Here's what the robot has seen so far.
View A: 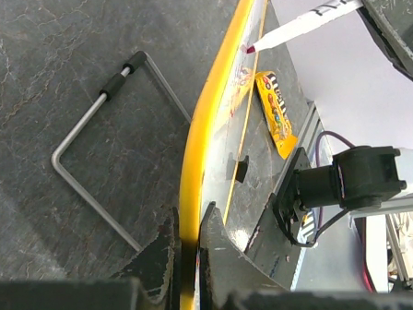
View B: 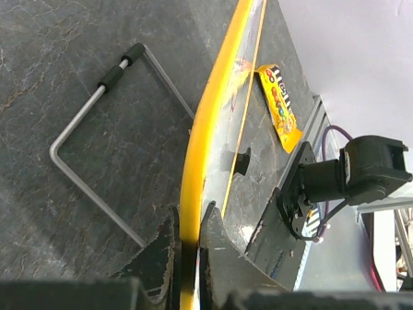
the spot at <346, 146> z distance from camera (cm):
53
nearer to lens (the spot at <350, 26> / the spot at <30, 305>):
spot at <30, 305>
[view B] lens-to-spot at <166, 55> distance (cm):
36
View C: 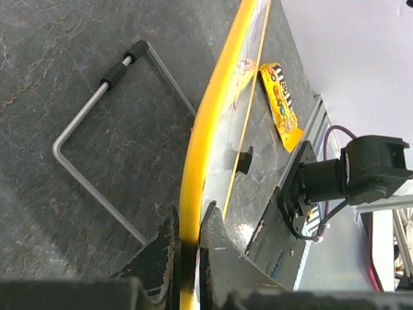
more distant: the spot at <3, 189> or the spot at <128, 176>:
spot at <128, 176>
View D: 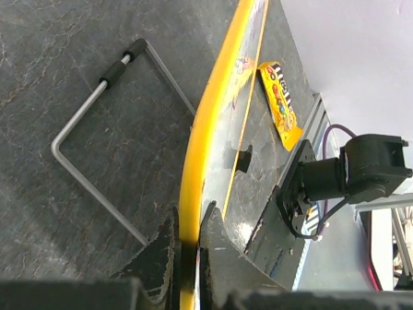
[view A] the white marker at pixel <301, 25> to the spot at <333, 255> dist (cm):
62
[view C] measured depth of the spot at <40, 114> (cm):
22
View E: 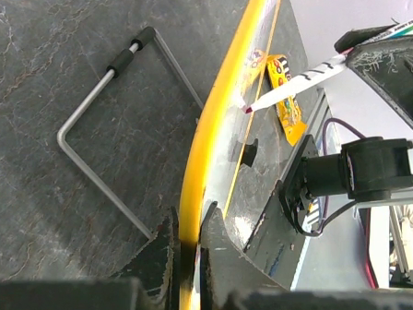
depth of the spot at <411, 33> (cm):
22
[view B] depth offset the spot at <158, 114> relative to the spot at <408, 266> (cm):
-108
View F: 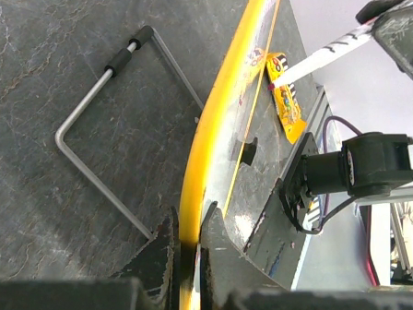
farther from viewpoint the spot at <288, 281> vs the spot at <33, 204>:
spot at <288, 281>
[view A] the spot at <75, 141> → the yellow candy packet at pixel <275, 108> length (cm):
37
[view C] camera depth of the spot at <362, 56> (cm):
74
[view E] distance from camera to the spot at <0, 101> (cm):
19
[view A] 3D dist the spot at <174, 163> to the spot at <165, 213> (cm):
5
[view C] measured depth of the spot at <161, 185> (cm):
31
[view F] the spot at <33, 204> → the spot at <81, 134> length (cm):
6
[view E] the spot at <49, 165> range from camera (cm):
21
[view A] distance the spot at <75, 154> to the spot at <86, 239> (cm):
6
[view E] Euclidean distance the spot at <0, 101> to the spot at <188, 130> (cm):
18
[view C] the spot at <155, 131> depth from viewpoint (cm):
32
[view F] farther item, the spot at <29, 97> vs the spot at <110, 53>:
spot at <110, 53>
